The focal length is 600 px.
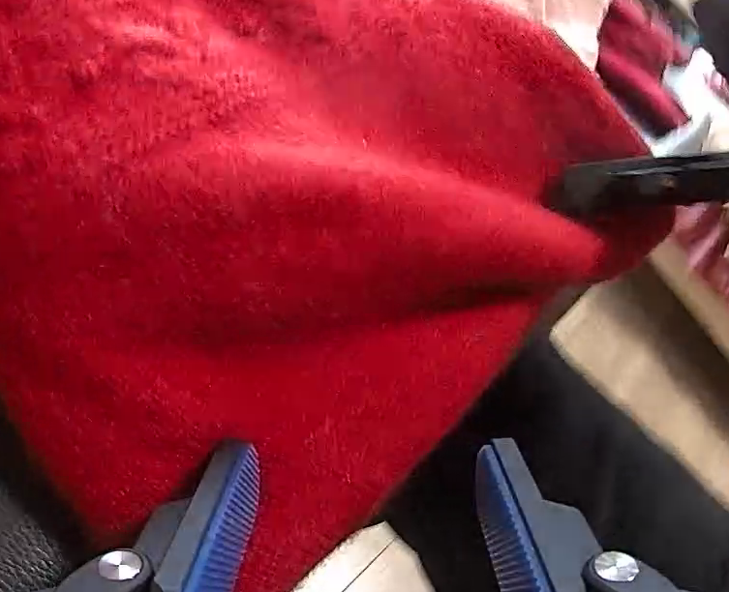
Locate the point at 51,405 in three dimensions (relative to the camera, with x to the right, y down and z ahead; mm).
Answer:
(-68, 24, 115)

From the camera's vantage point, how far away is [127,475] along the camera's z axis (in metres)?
0.12

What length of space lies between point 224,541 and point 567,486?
8.97 inches

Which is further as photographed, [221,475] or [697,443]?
[697,443]

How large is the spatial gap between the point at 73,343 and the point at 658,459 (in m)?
0.30

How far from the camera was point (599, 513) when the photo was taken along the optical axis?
26.6 centimetres

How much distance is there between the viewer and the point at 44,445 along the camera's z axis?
0.12m

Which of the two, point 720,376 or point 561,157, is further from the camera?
point 720,376

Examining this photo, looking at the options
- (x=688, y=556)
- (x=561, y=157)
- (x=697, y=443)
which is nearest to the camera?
(x=561, y=157)

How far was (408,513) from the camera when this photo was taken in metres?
0.31

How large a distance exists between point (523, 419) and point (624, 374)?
99.1cm

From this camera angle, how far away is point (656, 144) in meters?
0.45

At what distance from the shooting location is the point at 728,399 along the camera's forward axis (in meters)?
1.27

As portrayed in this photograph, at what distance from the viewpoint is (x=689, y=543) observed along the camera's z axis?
0.848ft

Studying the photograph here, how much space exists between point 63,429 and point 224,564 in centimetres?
5.0

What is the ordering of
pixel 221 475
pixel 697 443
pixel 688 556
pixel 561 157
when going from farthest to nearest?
pixel 697 443, pixel 688 556, pixel 561 157, pixel 221 475

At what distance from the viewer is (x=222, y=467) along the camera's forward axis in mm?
107

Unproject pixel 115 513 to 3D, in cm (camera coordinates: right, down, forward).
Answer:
(-5.4, 4.7, 11.4)

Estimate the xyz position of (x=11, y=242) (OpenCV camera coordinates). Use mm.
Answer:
(-76, -11, 112)

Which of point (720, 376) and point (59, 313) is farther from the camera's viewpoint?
point (720, 376)

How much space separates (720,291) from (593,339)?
298 millimetres

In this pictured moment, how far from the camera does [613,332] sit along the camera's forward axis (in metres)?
1.23

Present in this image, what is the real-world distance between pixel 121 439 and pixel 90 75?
0.265ft
